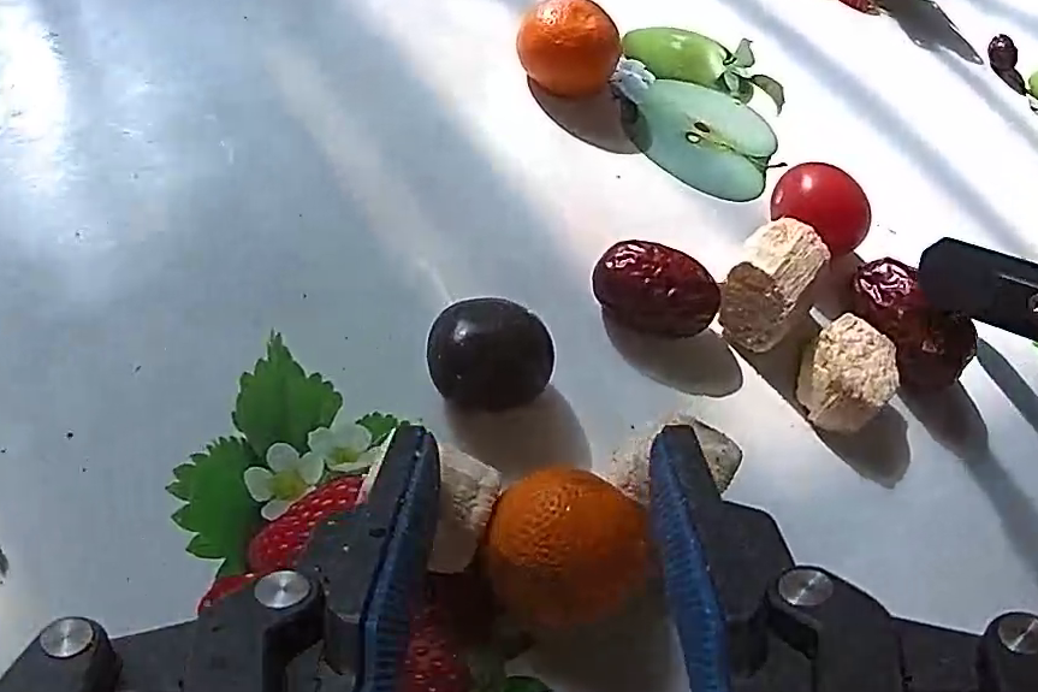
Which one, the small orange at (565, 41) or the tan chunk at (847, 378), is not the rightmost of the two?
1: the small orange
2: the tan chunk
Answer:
1
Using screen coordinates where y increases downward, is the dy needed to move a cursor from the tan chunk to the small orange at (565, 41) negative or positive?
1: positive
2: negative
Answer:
2
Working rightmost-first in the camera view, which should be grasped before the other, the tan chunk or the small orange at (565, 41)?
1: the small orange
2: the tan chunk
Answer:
2
